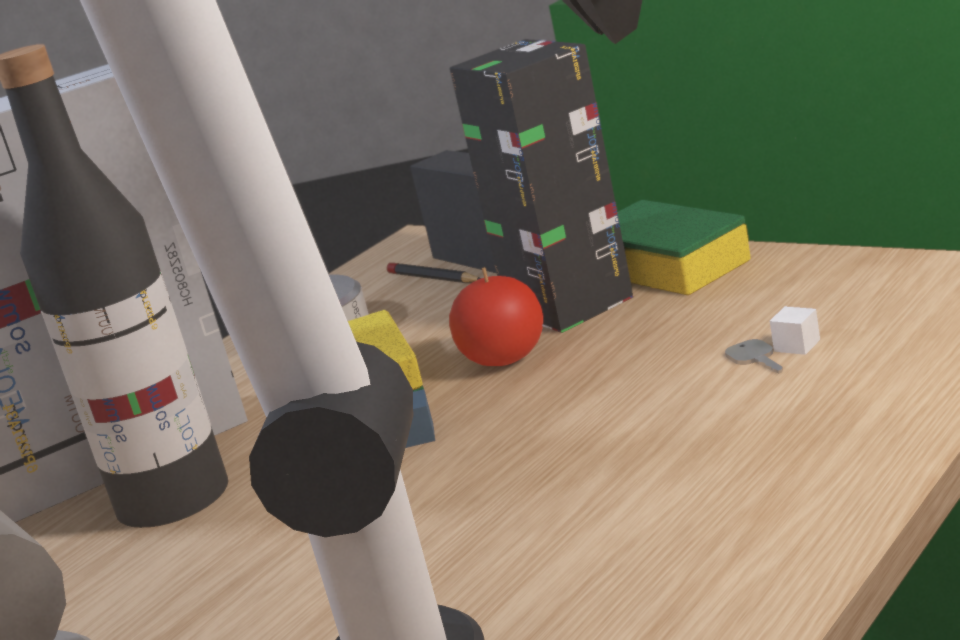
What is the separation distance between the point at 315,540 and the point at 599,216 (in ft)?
1.565

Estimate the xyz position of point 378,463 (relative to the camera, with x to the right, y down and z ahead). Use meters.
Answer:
(-0.042, 0.059, 0.593)

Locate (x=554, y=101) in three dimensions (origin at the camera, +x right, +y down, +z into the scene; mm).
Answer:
(52, -152, 1003)

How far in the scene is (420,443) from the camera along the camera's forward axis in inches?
36.85

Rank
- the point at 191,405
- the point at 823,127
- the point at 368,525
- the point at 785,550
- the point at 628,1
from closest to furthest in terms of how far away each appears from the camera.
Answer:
the point at 368,525 < the point at 785,550 < the point at 628,1 < the point at 191,405 < the point at 823,127

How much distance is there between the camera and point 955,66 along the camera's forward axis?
1.289 m

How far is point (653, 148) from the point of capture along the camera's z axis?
5.002 feet

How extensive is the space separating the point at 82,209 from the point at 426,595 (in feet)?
1.125

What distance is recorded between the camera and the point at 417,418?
0.929 meters

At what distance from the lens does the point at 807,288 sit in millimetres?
1029

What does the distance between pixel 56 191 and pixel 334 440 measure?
338 mm

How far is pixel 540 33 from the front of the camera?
4.054 meters

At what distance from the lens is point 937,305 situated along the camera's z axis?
958 mm

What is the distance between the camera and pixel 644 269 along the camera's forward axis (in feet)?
3.565

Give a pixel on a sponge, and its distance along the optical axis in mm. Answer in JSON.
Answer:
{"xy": [681, 245], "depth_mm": 1057}

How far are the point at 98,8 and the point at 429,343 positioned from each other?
574 mm

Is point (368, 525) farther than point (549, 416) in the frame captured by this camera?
No

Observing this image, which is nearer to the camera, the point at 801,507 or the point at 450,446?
the point at 801,507

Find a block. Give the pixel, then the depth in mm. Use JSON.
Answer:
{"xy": [795, 330], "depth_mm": 931}
